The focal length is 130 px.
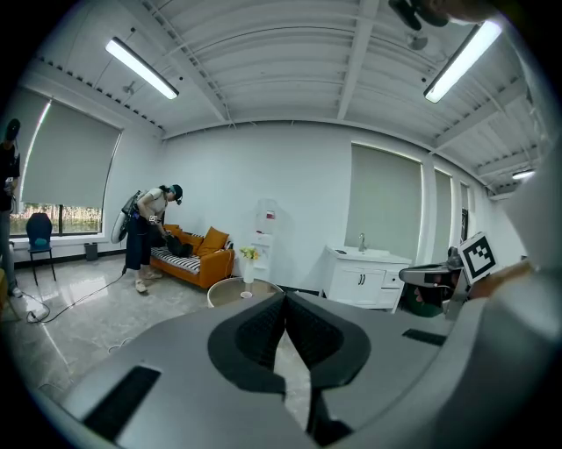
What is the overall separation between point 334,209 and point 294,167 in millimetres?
837

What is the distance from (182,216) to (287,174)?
6.857ft

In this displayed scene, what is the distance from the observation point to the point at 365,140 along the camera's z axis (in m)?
1.72

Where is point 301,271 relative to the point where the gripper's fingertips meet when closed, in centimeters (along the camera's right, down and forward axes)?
(25.9, 61.3, 176.4)

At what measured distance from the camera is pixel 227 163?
6.673 feet

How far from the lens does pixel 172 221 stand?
2222 mm

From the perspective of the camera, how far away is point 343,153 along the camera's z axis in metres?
1.77

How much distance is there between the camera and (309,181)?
1.85m

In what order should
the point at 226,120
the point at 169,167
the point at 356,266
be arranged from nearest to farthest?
the point at 356,266, the point at 226,120, the point at 169,167

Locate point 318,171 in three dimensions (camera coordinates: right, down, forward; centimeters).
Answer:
(51.1, -79.9, 182.9)

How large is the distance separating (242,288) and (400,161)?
2918mm

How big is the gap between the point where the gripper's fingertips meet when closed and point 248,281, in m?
1.18

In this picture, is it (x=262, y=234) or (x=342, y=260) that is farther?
(x=262, y=234)

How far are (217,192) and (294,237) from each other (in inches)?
57.83

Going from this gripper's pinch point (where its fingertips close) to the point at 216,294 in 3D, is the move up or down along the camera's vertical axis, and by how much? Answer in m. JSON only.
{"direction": "down", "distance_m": 0.478}

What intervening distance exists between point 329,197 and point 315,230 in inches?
19.91

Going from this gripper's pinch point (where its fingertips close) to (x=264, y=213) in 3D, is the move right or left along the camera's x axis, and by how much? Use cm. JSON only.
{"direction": "left", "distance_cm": 24.3}

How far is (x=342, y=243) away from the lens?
5.858 feet

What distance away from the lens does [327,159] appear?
1809 millimetres

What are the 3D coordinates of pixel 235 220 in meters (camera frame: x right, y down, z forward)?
(-0.744, -0.085, 2.012)

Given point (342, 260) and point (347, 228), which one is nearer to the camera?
point (342, 260)

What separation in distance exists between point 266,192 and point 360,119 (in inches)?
72.67

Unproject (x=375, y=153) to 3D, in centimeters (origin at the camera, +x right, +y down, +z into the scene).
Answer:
(149.4, -118.9, 174.8)

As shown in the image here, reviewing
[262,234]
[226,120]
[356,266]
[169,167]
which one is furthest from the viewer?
[169,167]

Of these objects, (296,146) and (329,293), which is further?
(296,146)

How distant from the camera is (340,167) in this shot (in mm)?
1783

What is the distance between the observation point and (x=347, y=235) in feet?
5.93
